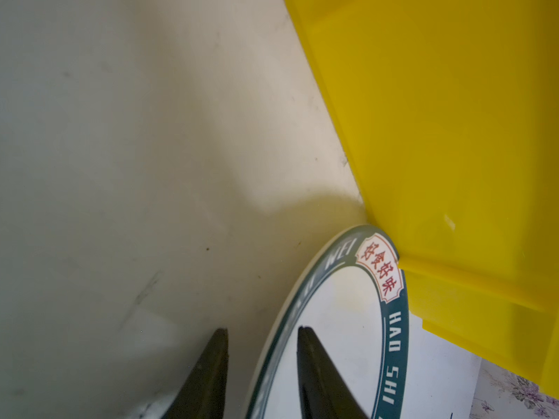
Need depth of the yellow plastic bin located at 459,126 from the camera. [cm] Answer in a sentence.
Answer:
Seen from the camera, the yellow plastic bin located at 459,126 lies at a depth of 8.9 cm.
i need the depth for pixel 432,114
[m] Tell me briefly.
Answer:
The distance between the lens and pixel 432,114 is 0.092 m.
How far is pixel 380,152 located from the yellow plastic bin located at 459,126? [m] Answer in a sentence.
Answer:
The estimated distance from the yellow plastic bin located at 459,126 to pixel 380,152 is 0.034 m.
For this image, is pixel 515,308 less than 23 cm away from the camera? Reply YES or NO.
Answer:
YES
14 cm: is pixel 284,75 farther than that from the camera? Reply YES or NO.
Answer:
NO
